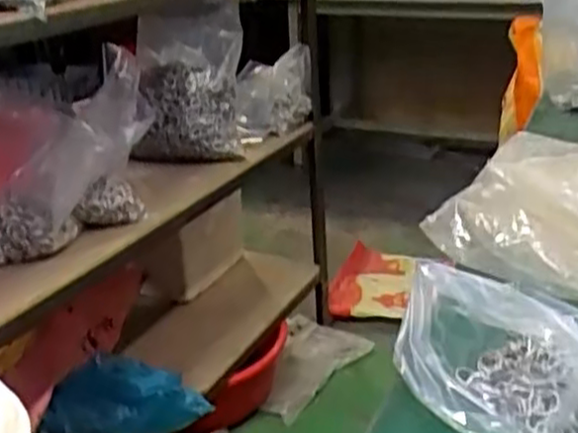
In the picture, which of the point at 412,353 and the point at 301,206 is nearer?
the point at 412,353

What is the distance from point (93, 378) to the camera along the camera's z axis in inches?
50.54

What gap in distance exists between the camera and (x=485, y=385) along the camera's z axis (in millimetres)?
545

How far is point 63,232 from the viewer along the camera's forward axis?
1.095 m

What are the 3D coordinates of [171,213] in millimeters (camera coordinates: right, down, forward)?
(-199, -6, 1276)

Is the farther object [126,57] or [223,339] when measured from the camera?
[126,57]

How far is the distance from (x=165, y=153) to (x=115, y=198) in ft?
1.004

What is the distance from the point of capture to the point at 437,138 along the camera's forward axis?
2.733 meters

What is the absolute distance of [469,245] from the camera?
2.392 ft

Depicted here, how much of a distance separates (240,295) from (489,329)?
109.2cm

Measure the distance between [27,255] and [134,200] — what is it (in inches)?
8.44

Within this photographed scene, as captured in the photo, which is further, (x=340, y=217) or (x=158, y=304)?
(x=340, y=217)

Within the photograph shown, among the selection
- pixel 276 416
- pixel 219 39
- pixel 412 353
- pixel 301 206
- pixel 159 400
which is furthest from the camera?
pixel 301 206

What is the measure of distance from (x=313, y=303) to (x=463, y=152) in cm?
103.1

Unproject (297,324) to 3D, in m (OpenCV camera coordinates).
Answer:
(0.022, 0.277, 1.921)

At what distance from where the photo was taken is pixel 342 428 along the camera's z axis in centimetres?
154.6

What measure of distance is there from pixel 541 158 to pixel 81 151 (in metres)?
0.638

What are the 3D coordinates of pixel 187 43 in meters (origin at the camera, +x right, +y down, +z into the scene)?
(-0.201, -0.342, 1.487)

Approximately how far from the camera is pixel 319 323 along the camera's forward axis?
1926 mm

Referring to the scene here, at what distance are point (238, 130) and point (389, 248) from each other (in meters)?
0.844

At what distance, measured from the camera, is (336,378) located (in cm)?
173.2

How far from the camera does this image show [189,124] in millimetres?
1410

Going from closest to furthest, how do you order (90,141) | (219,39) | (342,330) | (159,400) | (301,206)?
(90,141) < (159,400) < (219,39) < (342,330) < (301,206)
